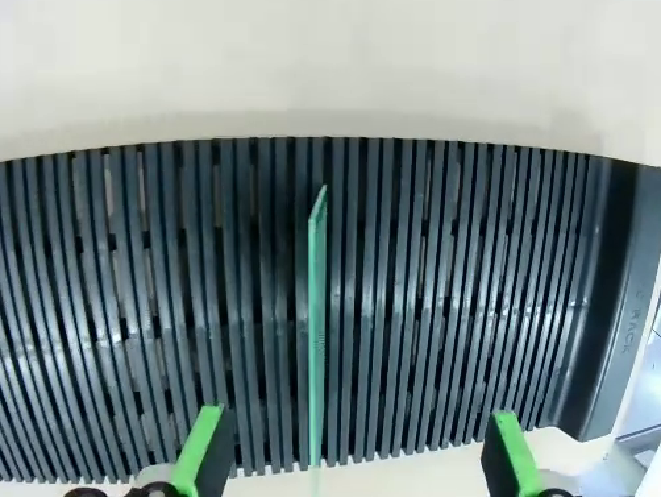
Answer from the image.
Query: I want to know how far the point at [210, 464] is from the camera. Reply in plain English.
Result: The depth of the point at [210, 464] is 4.6 in.
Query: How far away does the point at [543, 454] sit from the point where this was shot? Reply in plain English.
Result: The depth of the point at [543, 454] is 12.4 in.
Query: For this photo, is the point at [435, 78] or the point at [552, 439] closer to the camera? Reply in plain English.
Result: In this photo, of the point at [435, 78] and the point at [552, 439], the one closer to the camera is the point at [435, 78].
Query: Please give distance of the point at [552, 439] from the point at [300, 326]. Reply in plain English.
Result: The straight-line distance between the point at [552, 439] and the point at [300, 326] is 9.2 in.
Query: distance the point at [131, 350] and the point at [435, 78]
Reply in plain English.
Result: Measured in 3D, the distance from the point at [131, 350] to the point at [435, 78] is 7.9 in.
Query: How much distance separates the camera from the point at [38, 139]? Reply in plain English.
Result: The camera depth at the point at [38, 139] is 7.5 in.
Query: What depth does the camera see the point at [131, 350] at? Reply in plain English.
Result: The z-distance from the camera to the point at [131, 350] is 8.2 in.
